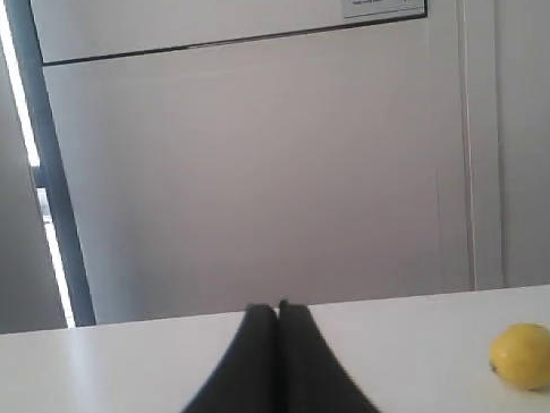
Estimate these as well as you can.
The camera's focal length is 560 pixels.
[request] To get my fingers lined up with the lemon at (526, 356), which way and how far do I move sideways? No need to be exact.
[reply] 220 millimetres right
[request] In the end effector frame, what up/down move lines me up with the lemon at (526, 356)? No need to be exact.
[reply] 229 millimetres down
[request] After a 600 millimetres push forward along its pointing axis, is the end effector still shy of the lemon at (526, 356)? Reply YES or NO.
[reply] NO
